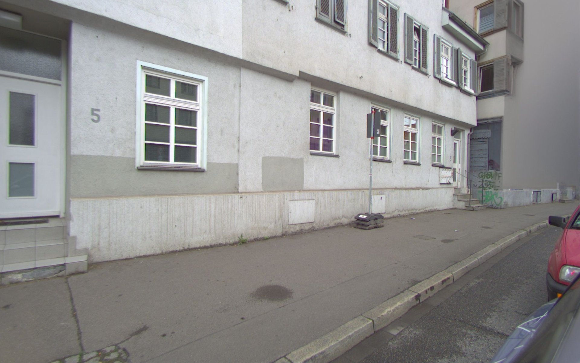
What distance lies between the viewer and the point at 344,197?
800 centimetres

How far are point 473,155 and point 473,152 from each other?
16cm

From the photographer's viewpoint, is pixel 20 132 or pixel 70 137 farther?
pixel 20 132

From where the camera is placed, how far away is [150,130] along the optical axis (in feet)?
16.6

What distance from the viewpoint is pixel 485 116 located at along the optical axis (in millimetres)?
13743

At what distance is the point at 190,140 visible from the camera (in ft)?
18.1

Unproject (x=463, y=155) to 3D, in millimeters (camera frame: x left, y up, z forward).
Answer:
(-8029, 978, 13544)

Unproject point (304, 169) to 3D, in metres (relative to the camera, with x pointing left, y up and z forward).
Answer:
(-0.44, 0.19, 7.17)

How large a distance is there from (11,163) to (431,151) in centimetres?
1186

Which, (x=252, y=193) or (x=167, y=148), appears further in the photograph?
(x=252, y=193)

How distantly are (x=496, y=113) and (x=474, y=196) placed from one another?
375cm

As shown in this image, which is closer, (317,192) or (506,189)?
(317,192)

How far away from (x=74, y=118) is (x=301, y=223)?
4694 mm

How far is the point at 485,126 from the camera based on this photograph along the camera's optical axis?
13.8 metres

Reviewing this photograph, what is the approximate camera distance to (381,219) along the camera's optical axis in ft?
29.5

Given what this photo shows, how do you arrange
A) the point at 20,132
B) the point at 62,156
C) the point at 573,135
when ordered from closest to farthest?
1. the point at 62,156
2. the point at 20,132
3. the point at 573,135

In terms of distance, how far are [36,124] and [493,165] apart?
52.6 feet

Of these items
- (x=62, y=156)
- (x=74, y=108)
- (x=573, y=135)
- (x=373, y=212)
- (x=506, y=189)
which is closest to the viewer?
(x=74, y=108)

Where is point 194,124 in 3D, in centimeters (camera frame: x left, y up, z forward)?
(169, 96, 554)

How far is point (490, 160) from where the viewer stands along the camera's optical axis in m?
13.8

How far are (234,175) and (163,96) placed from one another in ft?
6.17

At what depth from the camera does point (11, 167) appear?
4594mm

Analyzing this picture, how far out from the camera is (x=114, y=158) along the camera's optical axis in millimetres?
4642
